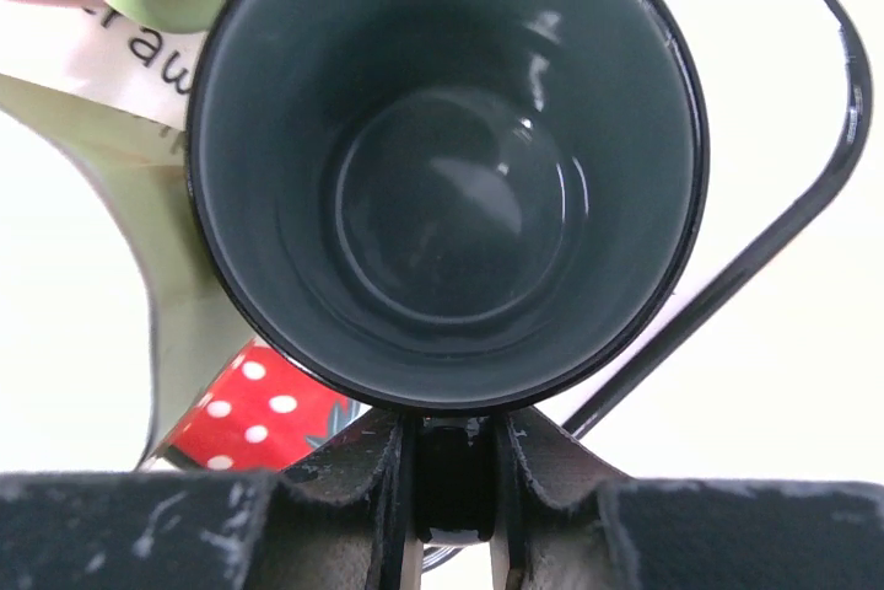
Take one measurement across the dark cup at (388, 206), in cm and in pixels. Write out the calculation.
Physical size ~ 9.0 cm
Endpoints: (195, 206), (701, 206)
Apparent size = 701 - 195 = 506 px
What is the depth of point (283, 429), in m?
0.202
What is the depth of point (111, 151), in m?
0.084
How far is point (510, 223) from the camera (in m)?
0.144
